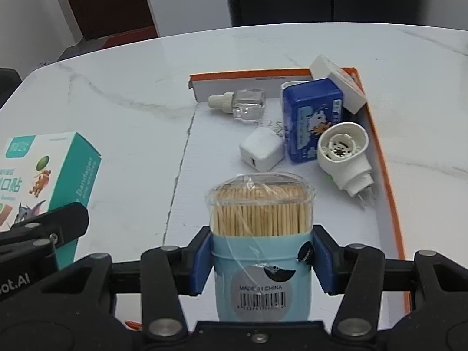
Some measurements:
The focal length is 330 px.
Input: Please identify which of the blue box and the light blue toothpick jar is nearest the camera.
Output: Going with the light blue toothpick jar.
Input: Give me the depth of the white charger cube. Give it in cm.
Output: It's roughly 35.7 cm from the lens.
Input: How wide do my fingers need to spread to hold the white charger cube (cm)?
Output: I'd say 4.6 cm.
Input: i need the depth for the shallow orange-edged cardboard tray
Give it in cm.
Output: 29.5 cm, roughly.
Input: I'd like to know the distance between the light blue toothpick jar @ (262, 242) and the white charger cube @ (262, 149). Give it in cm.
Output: That's roughly 24.5 cm.
